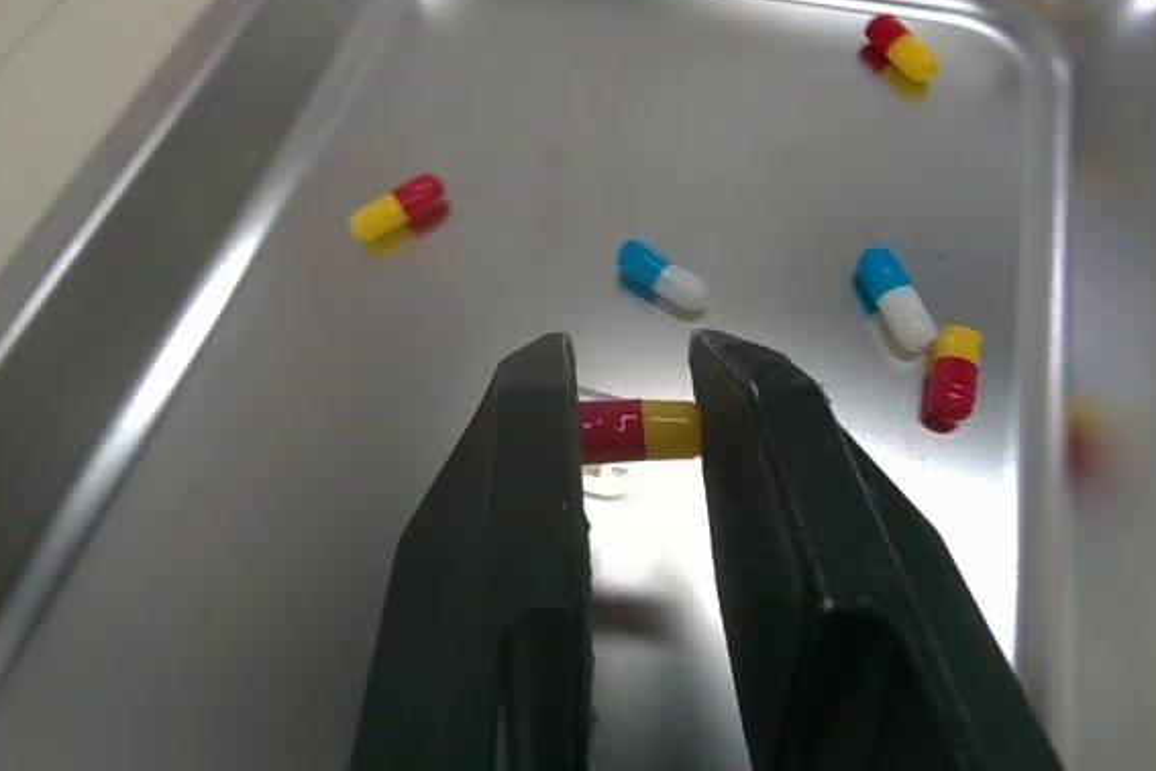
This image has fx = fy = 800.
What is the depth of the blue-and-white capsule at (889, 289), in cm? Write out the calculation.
True span ≈ 2.2 cm
Edges: (864, 251), (927, 346)
Span in pixels = √((927 − 864)² + (346 − 251)²) = 114 px
Distance = focal length × true span / span in pixels = 800 × 2.2 / 114 = 15.4 cm
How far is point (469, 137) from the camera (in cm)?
19.3
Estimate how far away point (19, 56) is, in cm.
22.5
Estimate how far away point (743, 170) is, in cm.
18.1
